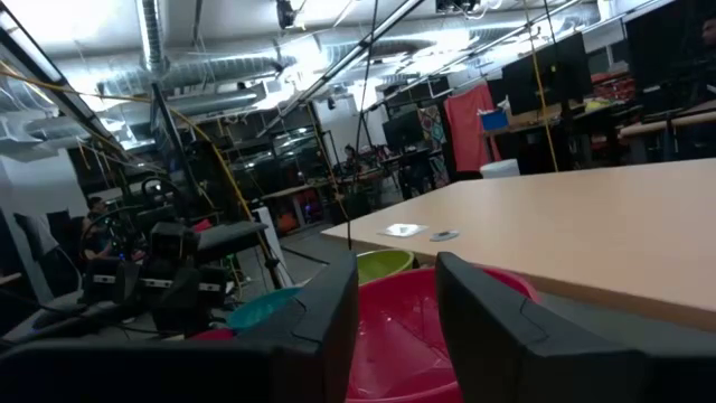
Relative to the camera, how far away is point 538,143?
119.65 inches

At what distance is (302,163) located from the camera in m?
5.95

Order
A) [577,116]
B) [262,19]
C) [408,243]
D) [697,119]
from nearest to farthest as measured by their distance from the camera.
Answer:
[408,243]
[697,119]
[577,116]
[262,19]

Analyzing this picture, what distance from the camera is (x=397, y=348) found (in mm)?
426

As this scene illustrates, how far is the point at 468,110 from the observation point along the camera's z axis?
358.2cm

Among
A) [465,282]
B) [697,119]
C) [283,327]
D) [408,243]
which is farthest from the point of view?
[697,119]

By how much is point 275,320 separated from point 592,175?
48.99 inches

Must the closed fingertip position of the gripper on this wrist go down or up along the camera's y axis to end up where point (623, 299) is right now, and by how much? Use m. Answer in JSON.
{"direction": "down", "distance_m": 0.100}

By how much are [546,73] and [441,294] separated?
2510 mm

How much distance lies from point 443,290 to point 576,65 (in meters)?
2.50

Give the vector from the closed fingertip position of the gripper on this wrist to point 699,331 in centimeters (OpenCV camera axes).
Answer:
(34.2, 11.5, 26.5)

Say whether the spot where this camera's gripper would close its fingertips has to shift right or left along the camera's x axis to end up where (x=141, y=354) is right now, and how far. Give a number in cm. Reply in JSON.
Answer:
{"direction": "left", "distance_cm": 3.2}

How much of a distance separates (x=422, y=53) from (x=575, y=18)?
220.8 cm

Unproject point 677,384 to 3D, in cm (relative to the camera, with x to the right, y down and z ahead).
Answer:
(3.1, 1.8, 3.5)

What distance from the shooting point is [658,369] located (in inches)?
1.40

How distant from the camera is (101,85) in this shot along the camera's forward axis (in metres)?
4.33

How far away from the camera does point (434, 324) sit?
0.42 m

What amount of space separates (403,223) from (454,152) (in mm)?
2814

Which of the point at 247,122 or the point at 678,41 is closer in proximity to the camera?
the point at 678,41

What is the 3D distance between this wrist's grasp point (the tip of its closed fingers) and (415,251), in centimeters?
74.2

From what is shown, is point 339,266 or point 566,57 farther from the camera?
point 566,57

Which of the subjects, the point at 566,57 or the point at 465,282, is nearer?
the point at 465,282

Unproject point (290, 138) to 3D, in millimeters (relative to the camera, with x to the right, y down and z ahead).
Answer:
(-1149, -1070, 5991)

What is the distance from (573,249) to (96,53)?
5.36 meters

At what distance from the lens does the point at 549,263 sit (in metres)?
0.58

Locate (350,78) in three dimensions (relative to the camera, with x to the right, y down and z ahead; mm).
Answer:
(-159, -2102, 6144)

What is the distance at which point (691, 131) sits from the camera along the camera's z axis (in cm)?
198.1
